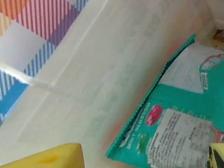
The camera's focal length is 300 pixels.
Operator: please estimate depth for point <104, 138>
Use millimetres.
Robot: Estimated at 257 mm.
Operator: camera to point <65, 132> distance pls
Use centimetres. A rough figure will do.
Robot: Its depth is about 22 cm.
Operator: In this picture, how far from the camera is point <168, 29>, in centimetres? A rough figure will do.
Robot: Its depth is about 26 cm.
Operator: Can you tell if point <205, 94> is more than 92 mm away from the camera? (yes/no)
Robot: yes
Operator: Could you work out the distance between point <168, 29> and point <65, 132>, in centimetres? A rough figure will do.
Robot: Straight line: 12 cm.
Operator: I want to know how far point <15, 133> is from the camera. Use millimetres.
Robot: Close to 189 mm.
